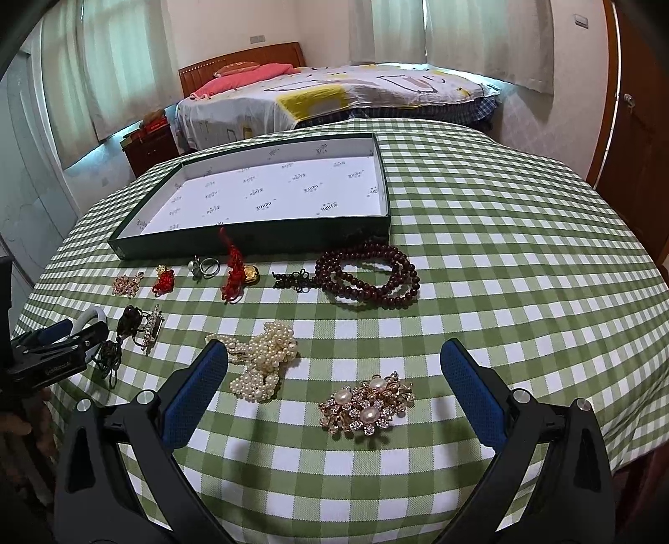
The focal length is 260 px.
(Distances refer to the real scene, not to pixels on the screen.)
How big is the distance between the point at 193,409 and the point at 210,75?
2796 mm

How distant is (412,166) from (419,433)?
316 millimetres

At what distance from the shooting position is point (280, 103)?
55.3cm

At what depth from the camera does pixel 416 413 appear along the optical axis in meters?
0.123

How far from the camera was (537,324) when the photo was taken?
5.75 inches

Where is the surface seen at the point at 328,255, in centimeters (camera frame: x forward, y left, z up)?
(20.5, 0.6, 1.1)

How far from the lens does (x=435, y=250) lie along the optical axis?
20.9 centimetres

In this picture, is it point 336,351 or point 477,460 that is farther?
point 336,351

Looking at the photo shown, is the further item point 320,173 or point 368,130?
point 368,130

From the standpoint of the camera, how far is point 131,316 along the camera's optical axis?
174 millimetres

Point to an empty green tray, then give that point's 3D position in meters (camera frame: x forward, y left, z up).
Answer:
(268, 241), at (0.213, 0.057, 0.024)

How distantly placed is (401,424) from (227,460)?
0.102 meters

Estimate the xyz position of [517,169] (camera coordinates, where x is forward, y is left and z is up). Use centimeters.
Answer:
(31.8, -29.6, 16.2)

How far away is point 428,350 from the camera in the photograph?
15.0 centimetres

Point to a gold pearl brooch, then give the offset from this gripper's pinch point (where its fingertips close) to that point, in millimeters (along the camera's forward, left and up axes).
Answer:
(368, 408), offset (-13, -16, -34)

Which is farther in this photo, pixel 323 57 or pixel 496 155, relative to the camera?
pixel 323 57

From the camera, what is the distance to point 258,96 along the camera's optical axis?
62.9cm

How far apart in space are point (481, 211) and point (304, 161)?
0.253 metres

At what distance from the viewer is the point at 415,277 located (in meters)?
0.176
